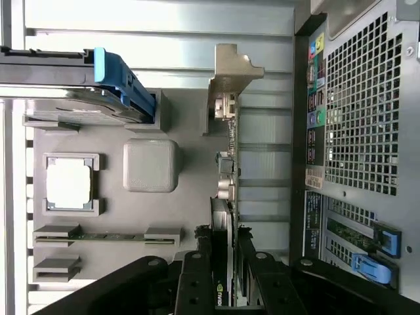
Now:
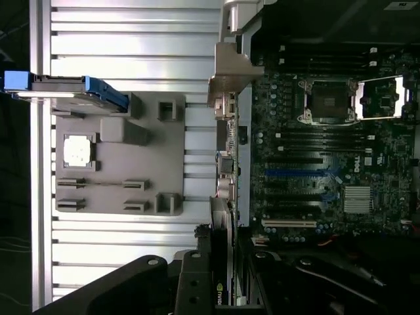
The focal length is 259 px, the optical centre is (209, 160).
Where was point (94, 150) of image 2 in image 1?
[96, 182]
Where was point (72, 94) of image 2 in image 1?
[65, 92]
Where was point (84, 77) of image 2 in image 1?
[91, 53]
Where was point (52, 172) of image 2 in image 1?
[29, 216]
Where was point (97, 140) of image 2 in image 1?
[101, 166]
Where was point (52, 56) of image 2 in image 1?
[27, 30]
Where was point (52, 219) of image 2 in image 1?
[29, 288]
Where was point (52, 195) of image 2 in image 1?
[29, 250]
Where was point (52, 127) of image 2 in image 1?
[27, 144]
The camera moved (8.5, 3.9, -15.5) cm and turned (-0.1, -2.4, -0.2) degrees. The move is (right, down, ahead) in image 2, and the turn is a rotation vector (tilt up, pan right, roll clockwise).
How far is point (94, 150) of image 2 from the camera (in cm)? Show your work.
Match in image 1: (96, 182)
Lens distortion: small
Corrected for the turn = (96, 182) rotated by (0.1, 2.4, 0.2) degrees = (109, 181)
Shift in y = 181 - 150 = 31 px
Pixels from centre = 181 - 160 = 21 px
Depth = (focal length · move down - pixels from centre · move ahead) / shift = (259 · 3.9 - 21 · (-15.5)) / 31 = (1010.1 - (-325.5)) / 31 = 1335.6 / 31 = 43.1 cm
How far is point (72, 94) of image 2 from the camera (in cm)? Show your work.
Match in image 1: (65, 92)
Lens distortion: small
Corrected for the turn = (65, 92) rotated by (0.1, 2.4, 0.2) degrees = (79, 93)
Shift in x = 79 - 72 = 7 px, too small to triangulate
Depth by eye ≈ 28.7 cm
